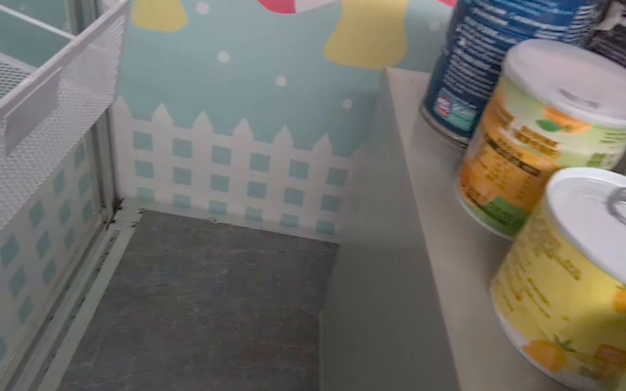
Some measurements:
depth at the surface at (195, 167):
29.1 inches
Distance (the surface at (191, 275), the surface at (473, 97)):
18.6 inches
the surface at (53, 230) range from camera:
25.2 inches
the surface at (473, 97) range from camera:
12.7 inches
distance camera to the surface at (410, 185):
12.0 inches
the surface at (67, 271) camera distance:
27.0 inches
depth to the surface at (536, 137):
9.7 inches
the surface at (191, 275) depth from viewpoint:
26.2 inches
